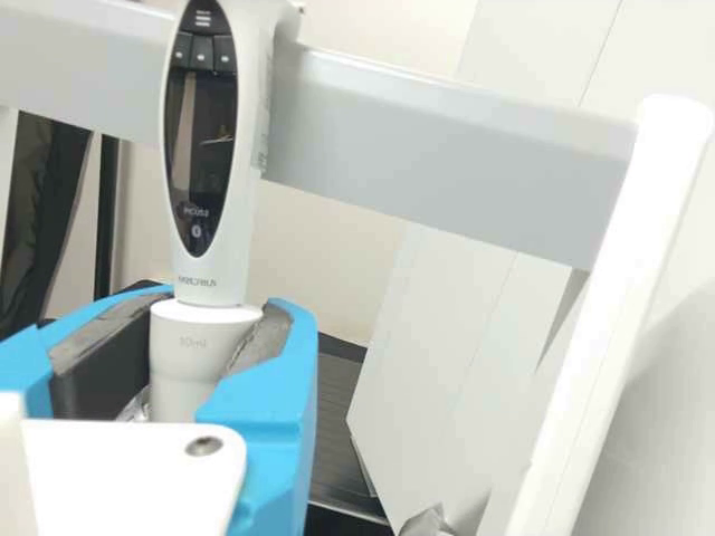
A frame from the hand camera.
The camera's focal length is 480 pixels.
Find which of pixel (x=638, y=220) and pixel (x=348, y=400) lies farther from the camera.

The farther one is pixel (x=348, y=400).

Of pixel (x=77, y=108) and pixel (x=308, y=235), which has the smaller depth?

Pixel (x=77, y=108), I think.

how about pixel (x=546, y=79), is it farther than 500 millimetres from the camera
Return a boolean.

False

